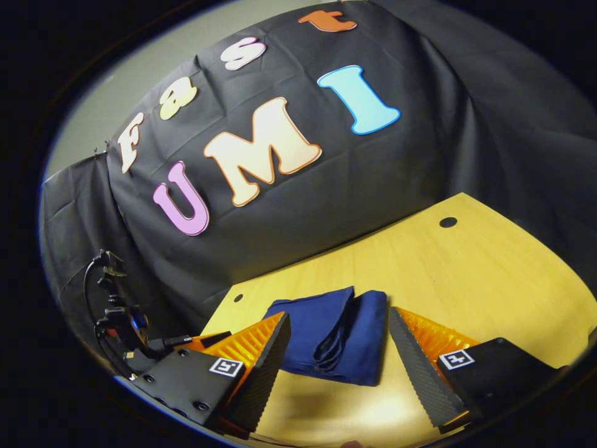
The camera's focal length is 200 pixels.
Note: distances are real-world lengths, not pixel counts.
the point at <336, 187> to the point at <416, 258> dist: 38 cm
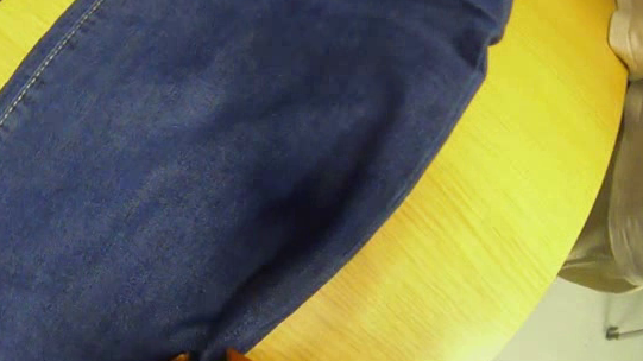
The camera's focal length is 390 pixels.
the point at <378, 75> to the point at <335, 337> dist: 12 cm
